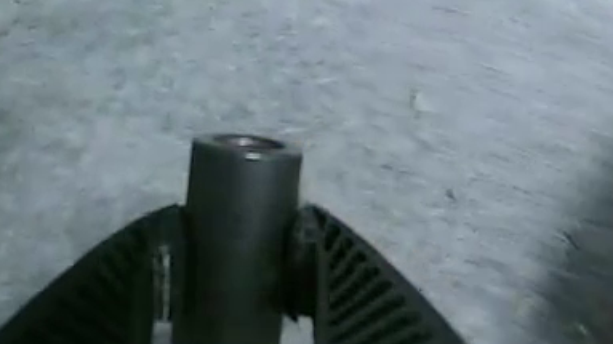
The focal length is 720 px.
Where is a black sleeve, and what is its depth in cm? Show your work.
Location: (232, 244)
Edge pixels: (184, 245), (287, 259)
Size in the image = sqrt((287 - 184)^2 + (259 - 245)^2) = 104 px
True size ≈ 1.7 cm
Depth = focal length * true size / size in the image = 720 * 1.7 / 104 = 11.8 cm
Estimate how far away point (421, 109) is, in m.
0.336
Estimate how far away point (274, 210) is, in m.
0.118
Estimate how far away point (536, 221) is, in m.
0.281
